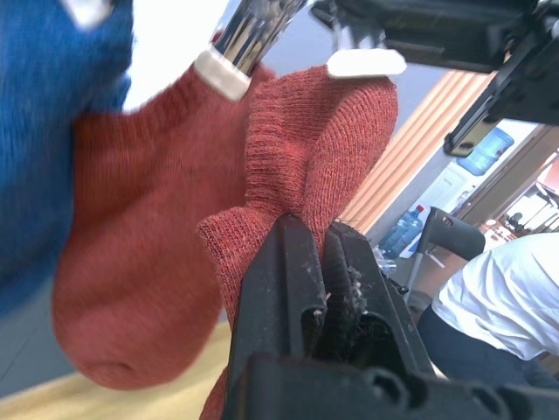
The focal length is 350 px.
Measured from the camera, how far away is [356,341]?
66 mm

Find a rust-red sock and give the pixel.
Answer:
(131, 255)

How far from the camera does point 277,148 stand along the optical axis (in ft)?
0.34

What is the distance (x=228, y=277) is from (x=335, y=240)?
0.091 ft

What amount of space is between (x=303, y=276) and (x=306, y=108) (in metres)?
0.06

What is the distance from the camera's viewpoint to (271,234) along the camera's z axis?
0.09 meters

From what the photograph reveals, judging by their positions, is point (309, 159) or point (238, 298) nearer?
point (238, 298)

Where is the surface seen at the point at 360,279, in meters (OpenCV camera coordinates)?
(0.016, 0.014, 0.071)

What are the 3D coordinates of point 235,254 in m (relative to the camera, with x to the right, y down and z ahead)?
(-0.011, 0.011, 0.085)

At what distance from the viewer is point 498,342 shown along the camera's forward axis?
3.141ft

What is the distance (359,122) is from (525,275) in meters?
1.09

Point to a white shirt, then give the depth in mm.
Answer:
[498,306], 961 mm

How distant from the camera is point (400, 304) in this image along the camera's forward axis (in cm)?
7.1

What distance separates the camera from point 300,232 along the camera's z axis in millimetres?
82

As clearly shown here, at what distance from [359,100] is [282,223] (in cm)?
4.1

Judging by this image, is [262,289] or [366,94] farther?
[366,94]

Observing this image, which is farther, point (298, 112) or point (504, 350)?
point (504, 350)

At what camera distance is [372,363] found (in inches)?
2.54

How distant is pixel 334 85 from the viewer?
0.10m
